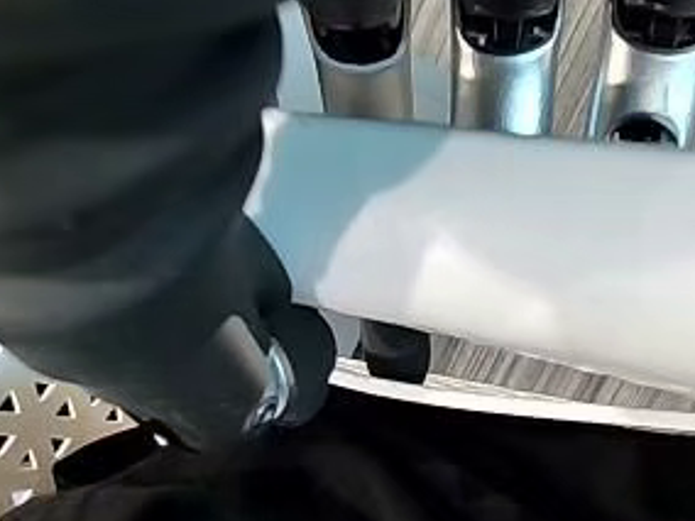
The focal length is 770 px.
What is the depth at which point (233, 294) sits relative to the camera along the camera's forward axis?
0.279 feet

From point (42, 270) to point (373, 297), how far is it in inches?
2.17

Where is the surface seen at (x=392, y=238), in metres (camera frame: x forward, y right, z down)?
(0.105, 0.006, -0.003)

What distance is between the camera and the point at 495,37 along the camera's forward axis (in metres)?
0.12

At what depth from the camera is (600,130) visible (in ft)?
0.46

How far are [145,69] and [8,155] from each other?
0.40 inches

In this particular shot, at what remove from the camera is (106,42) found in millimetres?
51

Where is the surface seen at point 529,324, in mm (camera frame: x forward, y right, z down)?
(100, 24, 8)

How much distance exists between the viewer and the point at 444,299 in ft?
0.34

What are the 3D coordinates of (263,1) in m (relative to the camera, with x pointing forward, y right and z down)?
(0.059, -0.006, -0.018)

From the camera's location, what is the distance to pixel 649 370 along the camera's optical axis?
3.85 inches

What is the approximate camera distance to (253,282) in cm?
9.5

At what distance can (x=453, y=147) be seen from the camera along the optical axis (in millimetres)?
103

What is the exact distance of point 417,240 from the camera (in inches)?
4.06

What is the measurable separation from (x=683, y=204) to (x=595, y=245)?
0.01 metres
